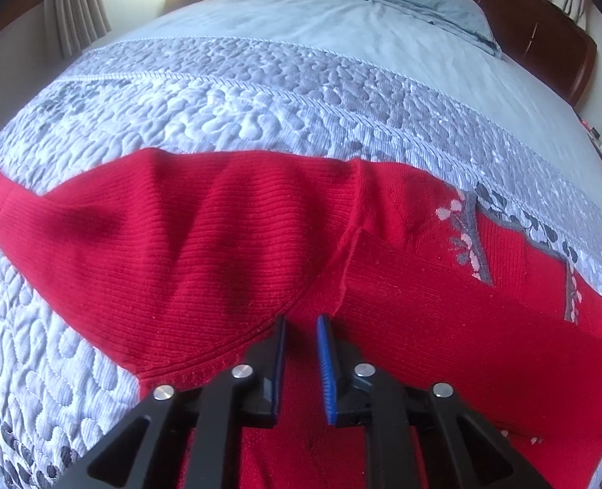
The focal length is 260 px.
How far into the scene is point [163, 225], counting from the camera?
Answer: 131 mm
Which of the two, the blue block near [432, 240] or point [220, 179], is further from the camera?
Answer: blue block not visible
